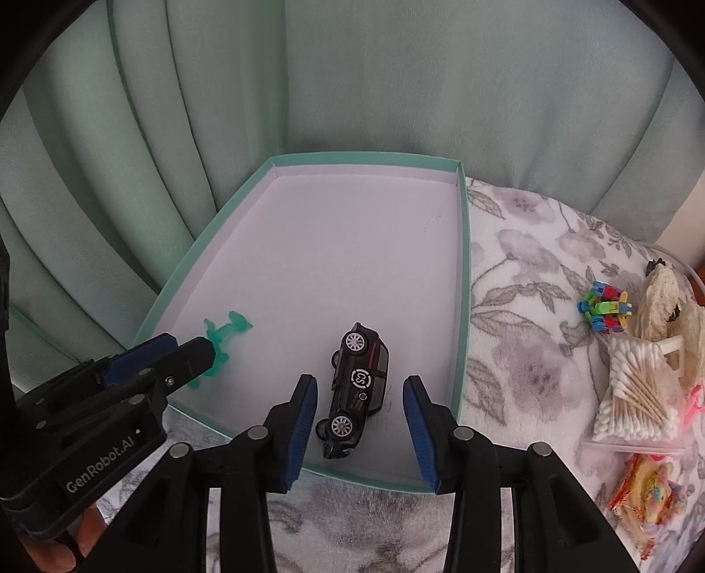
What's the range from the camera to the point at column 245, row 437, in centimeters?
That's 7.3 cm.
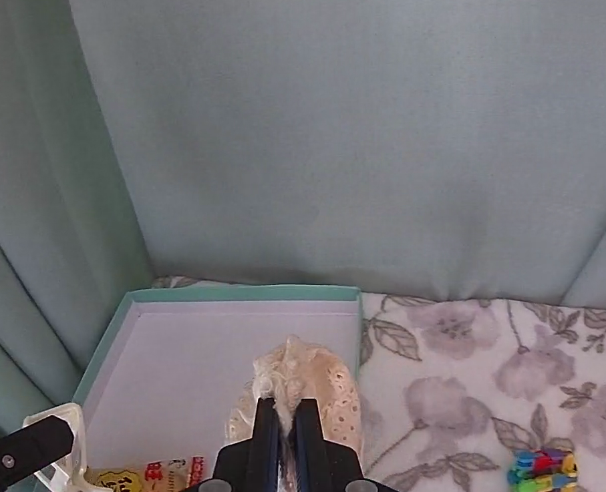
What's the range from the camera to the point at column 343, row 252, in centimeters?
That's 33.2 cm.
